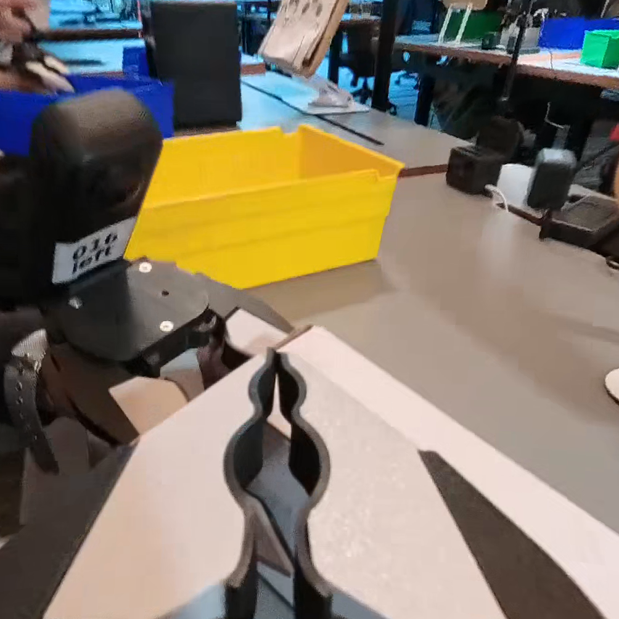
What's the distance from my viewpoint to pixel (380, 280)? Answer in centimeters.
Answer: 55.0 centimeters
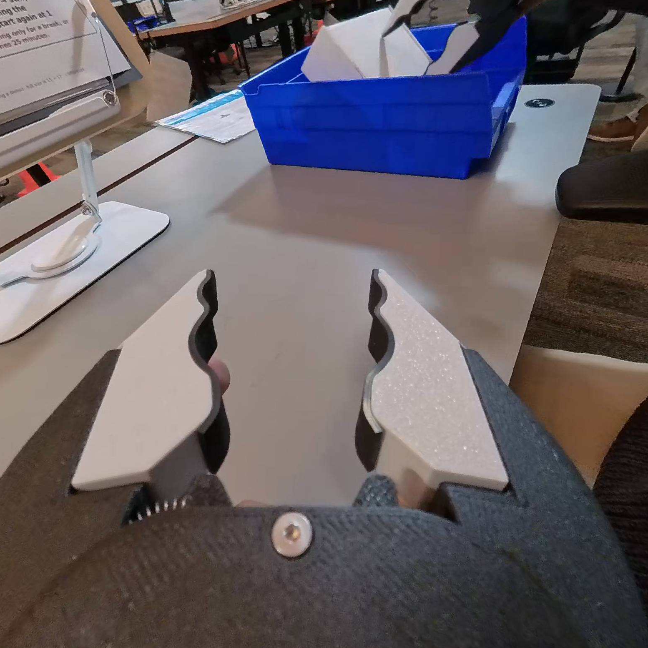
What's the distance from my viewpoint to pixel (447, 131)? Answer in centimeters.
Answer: 33.5 centimeters
